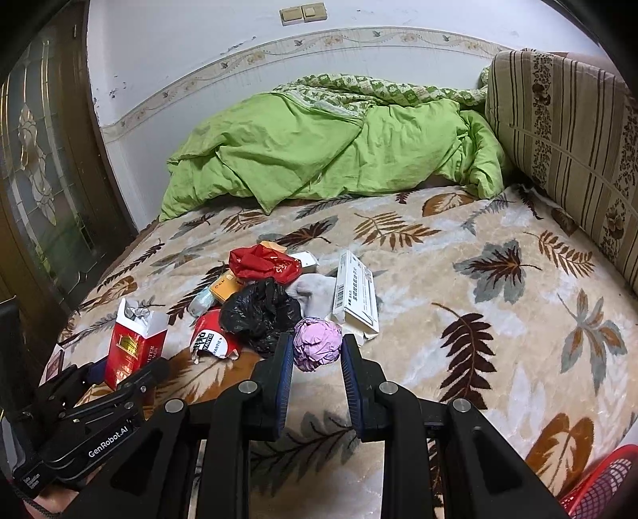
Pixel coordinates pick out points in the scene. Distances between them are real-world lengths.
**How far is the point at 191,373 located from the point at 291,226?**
The point at 291,226 lies at a distance from the point at 191,373 of about 35.2 centimetres.

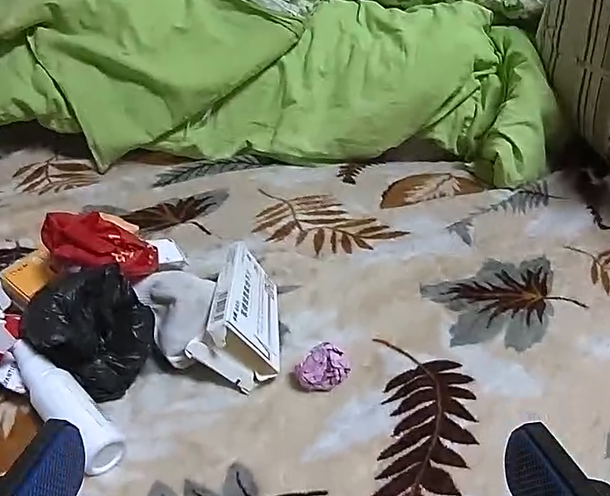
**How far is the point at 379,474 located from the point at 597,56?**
The point at 597,56 lies at a distance from the point at 379,474 of about 64.3 centimetres.

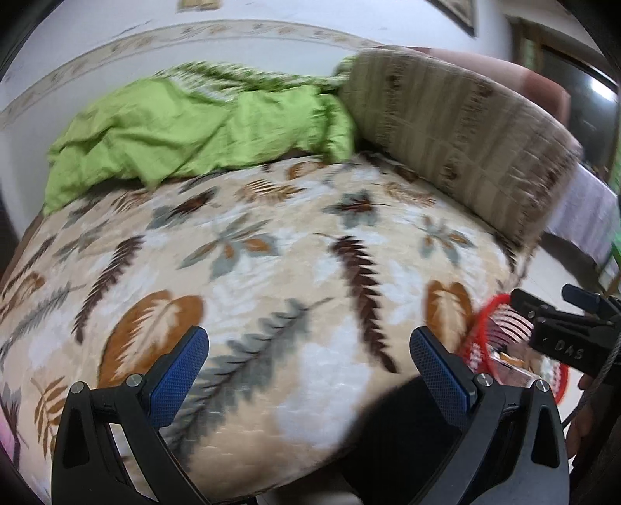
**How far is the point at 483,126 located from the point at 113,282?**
The point at 113,282 lies at a distance from the point at 483,126 of about 79.3 centimetres.

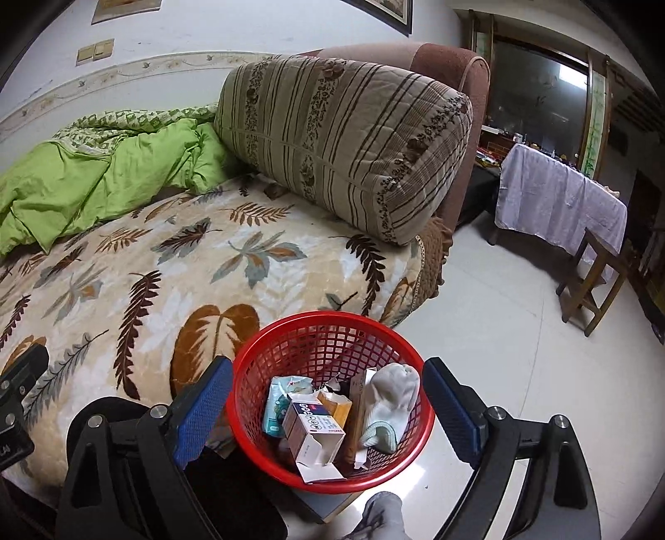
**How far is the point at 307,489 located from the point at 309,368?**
The point at 309,368 lies at a distance from the point at 307,489 of about 20.0 centimetres.

